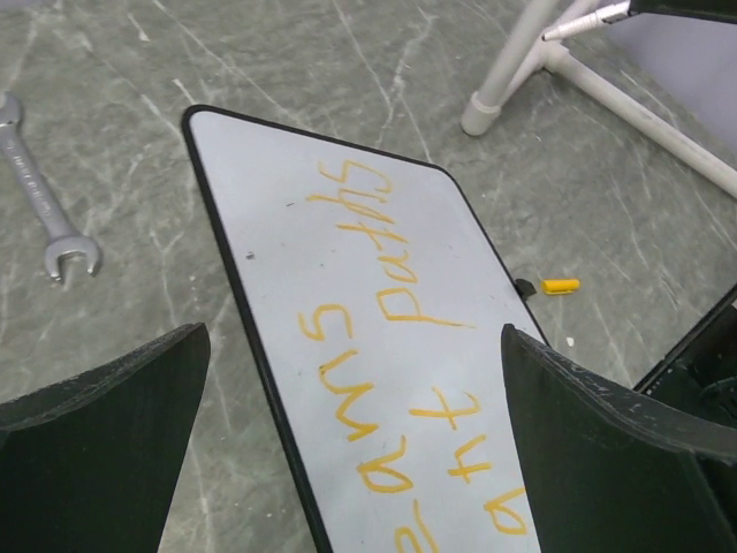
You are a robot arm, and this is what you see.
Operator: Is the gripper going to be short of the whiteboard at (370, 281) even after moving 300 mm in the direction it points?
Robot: No.
